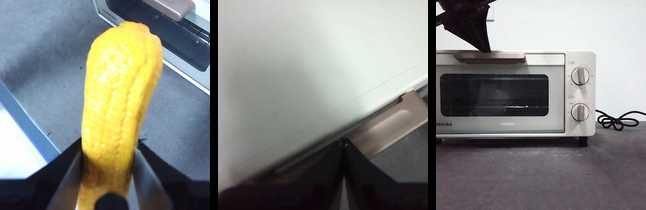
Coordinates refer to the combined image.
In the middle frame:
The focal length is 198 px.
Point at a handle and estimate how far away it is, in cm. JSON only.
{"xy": [392, 129], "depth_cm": 14.4}
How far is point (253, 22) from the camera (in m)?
0.152
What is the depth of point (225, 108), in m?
0.129
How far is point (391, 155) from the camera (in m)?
0.331
